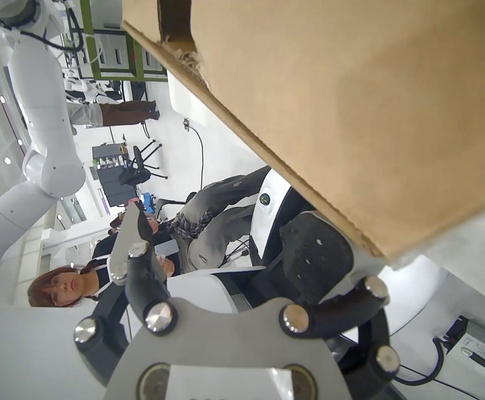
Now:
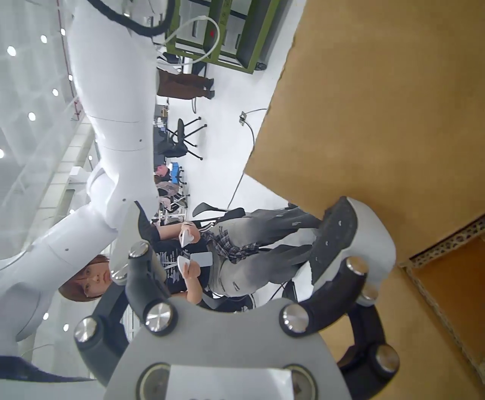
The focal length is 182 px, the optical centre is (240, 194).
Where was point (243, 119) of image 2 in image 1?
[187, 125]
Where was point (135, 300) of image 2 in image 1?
on the gripper
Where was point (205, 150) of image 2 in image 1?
[167, 169]
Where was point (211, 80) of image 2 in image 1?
[153, 102]
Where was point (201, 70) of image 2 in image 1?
[143, 96]
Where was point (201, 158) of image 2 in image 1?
[166, 177]
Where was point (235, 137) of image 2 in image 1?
[186, 145]
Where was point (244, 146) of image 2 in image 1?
[196, 149]
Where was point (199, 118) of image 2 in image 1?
[153, 141]
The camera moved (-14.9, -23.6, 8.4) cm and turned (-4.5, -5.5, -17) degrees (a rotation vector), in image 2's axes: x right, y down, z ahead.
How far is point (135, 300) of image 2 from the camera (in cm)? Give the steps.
Match in image 1: it moves with the camera, so can't triangulate
Depth by eye: about 6.4 cm
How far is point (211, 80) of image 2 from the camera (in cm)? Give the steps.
Match in image 1: (153, 102)
Lens distortion: small
Without the rotation = (153, 102) rotated by (4.5, 5.5, 17) degrees = (202, 67)
Disparity in y = 67 - 80 = -13 px
Pixels from centre = 67 - 194 = -127 px
Depth = (focal length * move down - pixels from centre * move ahead) / disparity = (182 * (-23.6) - (-127) * 8.4) / (-13) = (-4295.2 - (-1066.8)) / (-13) = -3228.4 / (-13) = 248.3 cm
